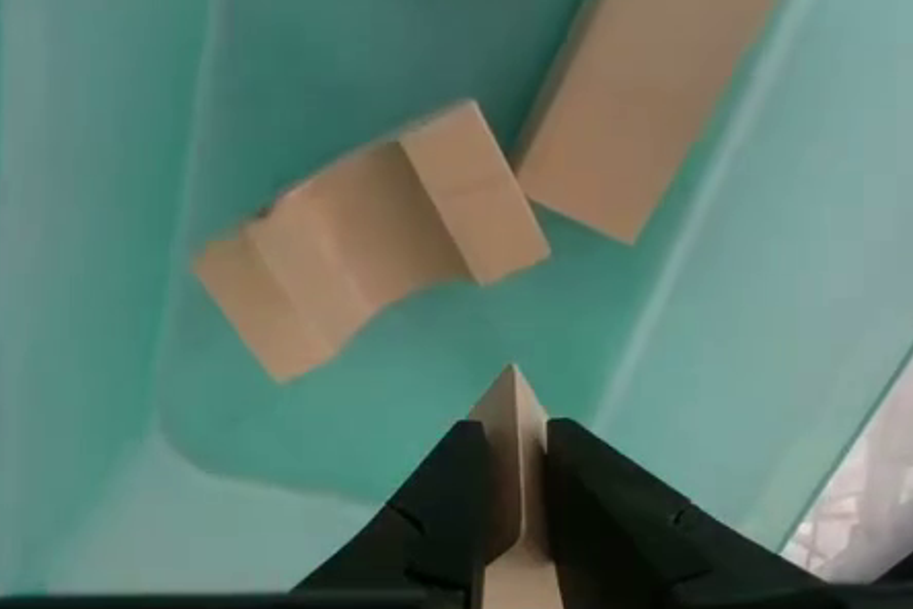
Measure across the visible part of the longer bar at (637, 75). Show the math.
Actual span ~ 3.1 cm
Edges: (573, 38), (708, 117)
Apparent span = sqrt((708 - 573)**2 + (117 - 38)**2) = 156 px
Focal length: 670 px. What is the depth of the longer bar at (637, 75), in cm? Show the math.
Depth = focal length * actual span / apparent span = 670 * 3.1 / 156 = 13.3 cm
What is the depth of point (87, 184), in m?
0.144
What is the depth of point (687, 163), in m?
0.153
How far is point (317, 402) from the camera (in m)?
0.172
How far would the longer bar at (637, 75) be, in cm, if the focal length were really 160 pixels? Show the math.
Depth = focal length * actual span / apparent span = 160 * 3.1 / 156 = 3.2 cm
